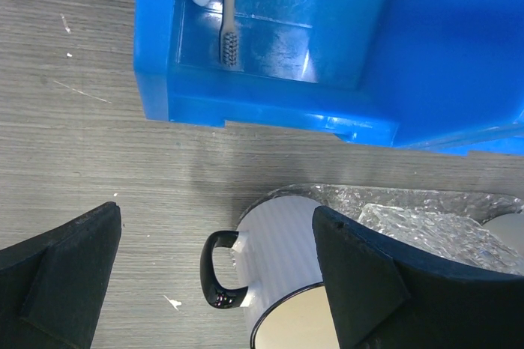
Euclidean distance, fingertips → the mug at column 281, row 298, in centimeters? Around 6.5 cm
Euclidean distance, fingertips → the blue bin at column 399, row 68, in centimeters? Around 13.4 cm
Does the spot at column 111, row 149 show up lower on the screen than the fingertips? No
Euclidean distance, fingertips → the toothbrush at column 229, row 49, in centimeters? Around 9.9 cm
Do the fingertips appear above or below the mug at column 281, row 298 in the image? Above
